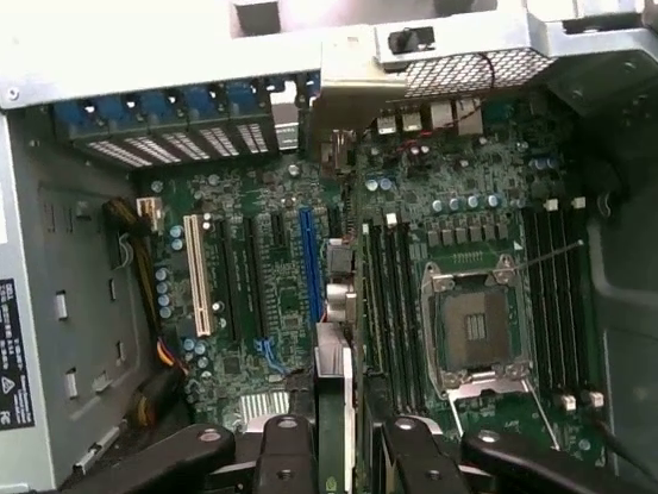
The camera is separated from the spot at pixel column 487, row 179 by 0.350 meters.
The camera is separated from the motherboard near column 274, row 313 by 0.342 meters.
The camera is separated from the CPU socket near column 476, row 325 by 0.350 meters.
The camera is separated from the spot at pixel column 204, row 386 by 0.339 meters.
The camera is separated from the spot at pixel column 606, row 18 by 0.217 meters.
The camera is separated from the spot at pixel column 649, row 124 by 0.282 meters.
